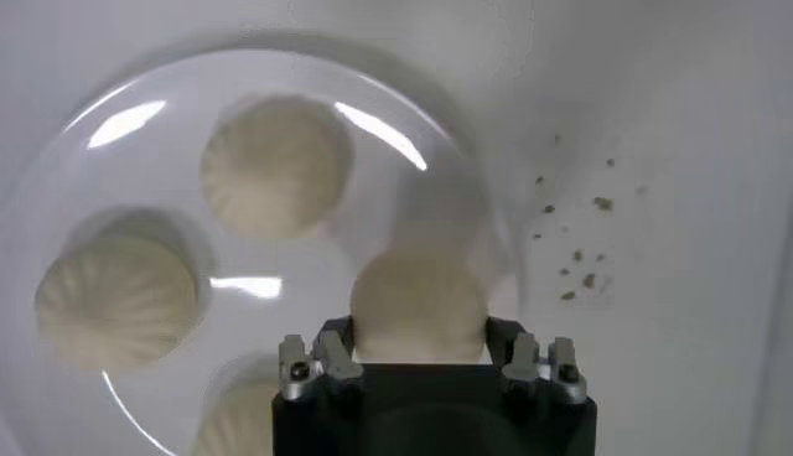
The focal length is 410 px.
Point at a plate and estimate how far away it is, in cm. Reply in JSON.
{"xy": [113, 119], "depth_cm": 23.5}
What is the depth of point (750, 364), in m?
0.322
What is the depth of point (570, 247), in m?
0.295
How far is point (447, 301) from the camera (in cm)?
23.2
